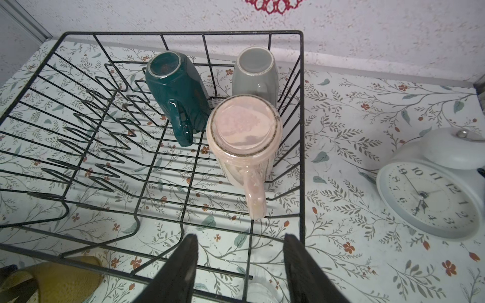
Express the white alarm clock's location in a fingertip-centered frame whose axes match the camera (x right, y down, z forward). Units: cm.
(23.3, 0.2, 11.3)

